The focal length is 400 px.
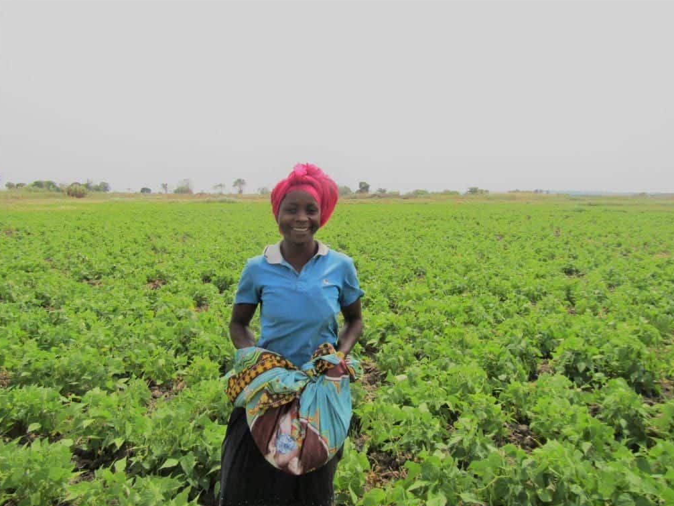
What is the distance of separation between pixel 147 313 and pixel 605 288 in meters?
8.54

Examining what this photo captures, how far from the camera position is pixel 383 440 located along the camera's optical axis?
3358 mm

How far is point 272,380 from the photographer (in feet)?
5.56

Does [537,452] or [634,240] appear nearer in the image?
[537,452]

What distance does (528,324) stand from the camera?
18.4 ft

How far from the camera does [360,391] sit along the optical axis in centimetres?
400

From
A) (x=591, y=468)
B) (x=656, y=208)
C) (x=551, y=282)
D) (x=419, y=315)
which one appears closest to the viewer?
(x=591, y=468)

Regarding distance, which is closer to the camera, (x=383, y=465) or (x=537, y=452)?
(x=537, y=452)

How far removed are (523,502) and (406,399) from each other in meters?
1.43

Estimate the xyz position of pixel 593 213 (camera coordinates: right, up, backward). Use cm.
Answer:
(2019, 311, -3112)

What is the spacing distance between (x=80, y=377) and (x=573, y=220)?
2740 cm

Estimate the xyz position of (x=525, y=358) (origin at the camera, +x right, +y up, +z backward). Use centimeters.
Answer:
(237, -132, -496)

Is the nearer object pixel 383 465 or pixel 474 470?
pixel 474 470

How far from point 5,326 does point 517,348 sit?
6744 millimetres

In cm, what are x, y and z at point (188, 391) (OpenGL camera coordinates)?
(-136, -127, -365)

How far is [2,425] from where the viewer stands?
11.1 ft

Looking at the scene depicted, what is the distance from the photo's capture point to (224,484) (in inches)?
74.9

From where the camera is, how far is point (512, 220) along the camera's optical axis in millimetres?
25205

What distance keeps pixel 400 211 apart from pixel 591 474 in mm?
32655

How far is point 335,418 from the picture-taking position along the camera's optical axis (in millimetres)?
1733

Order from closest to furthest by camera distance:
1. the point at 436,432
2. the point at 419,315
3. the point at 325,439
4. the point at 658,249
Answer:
1. the point at 325,439
2. the point at 436,432
3. the point at 419,315
4. the point at 658,249

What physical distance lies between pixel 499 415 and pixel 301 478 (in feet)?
7.52

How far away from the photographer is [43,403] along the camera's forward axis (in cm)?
338
